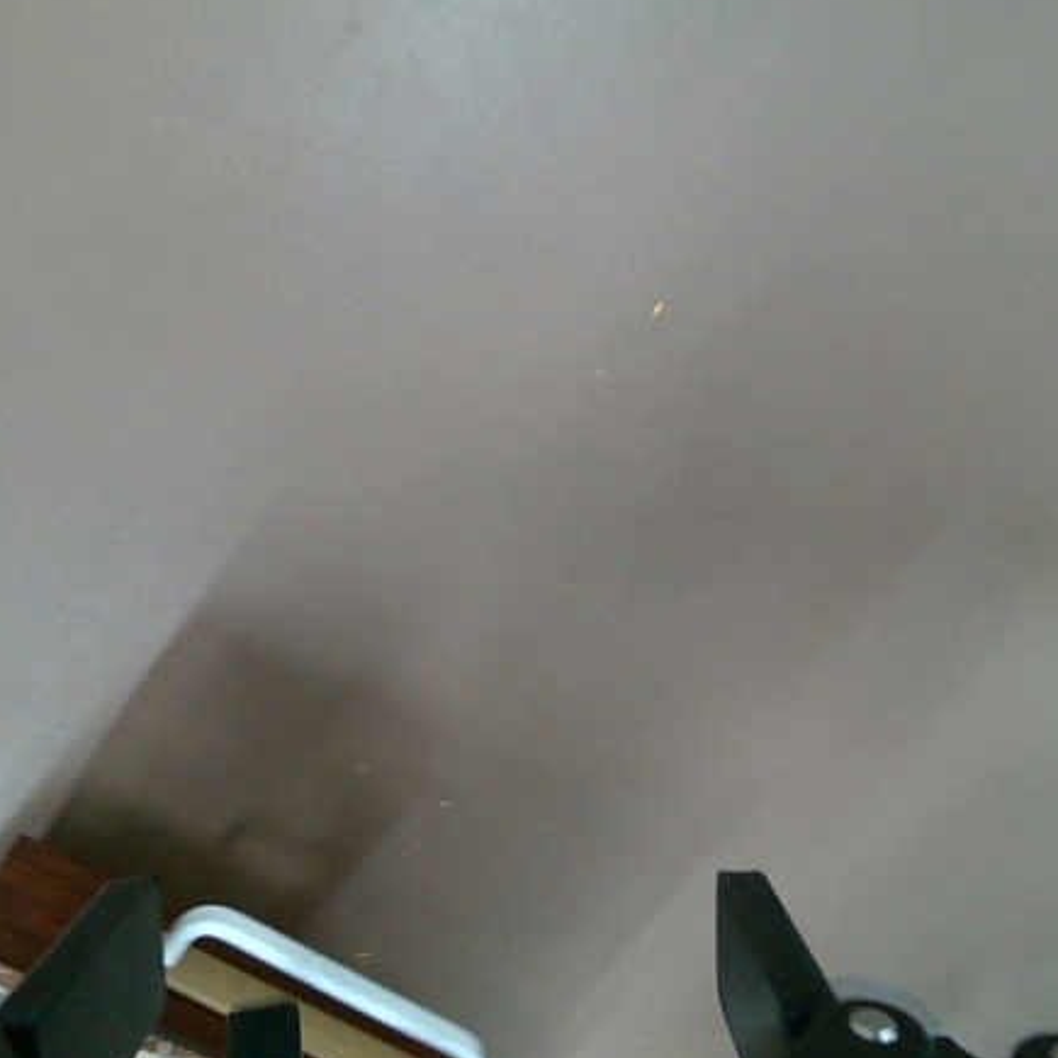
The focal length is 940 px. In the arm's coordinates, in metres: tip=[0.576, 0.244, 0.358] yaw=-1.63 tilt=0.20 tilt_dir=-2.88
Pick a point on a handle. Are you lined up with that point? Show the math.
Handle: at (220, 923)
Going straight down, the gripper lands at: (433, 459)
Offset right in the picture ≈ -0.102 m
Offset up in the picture ≈ -0.176 m
Picture right, in the arm's axes = (cos(yaw), sin(yaw)) = (cos(-1.63), sin(-1.63)) = (-0.059, -0.998)
Picture up, in the arm's axes = (-sin(yaw), cos(yaw)) = (0.998, -0.059)
Move = offset right × picture right + offset up × picture up = -0.102 × (-0.059, -0.998) + (-0.176) × (0.998, -0.059) = (-0.170, 0.112) m
Goal = tip + move = (0.576, 0.244) + (-0.170, 0.112) = (0.406, 0.356) m
Length of the move = √((-0.170)² + 0.112²) = 0.204 m
Lined up (within 0.02 m)? 0.204 ≥ 0.02, so no
